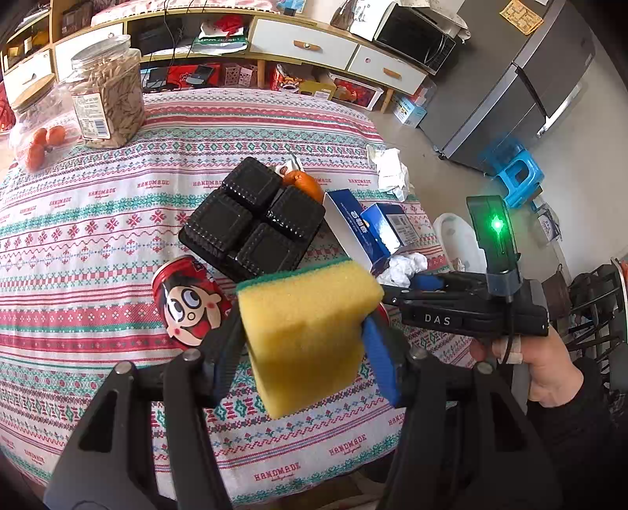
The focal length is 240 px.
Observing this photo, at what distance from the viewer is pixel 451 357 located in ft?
0.820

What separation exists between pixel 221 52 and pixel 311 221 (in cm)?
94.7

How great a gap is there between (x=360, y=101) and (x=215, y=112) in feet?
3.758

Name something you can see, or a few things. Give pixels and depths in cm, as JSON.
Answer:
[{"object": "red milk can", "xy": [188, 300], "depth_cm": 15.5}, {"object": "counter", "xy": [99, 219], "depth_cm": 19.3}, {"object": "orange", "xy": [303, 182], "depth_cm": 25.0}, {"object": "crumpled white tissue", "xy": [402, 266], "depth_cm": 24.6}, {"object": "black four-cell tray", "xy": [252, 219], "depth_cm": 21.3}, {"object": "blue carton", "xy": [369, 228], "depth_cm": 25.4}]

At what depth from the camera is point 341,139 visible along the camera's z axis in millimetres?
385

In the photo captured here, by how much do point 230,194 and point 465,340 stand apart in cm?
36.5

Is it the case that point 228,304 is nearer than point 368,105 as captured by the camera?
Yes

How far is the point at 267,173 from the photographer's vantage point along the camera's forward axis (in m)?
0.231

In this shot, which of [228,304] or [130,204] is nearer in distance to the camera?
[228,304]

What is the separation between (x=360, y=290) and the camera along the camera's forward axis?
10.5 cm

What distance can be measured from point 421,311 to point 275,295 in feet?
0.401

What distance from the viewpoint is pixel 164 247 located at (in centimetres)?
20.9

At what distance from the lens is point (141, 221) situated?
0.687 ft

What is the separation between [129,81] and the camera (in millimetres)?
193

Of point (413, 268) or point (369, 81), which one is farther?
point (369, 81)

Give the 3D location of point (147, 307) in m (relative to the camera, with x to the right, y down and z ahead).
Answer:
(-0.138, 0.053, 0.177)

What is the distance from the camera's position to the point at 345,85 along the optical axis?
3.507 ft

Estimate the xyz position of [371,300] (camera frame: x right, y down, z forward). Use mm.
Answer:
(31, 24, 104)
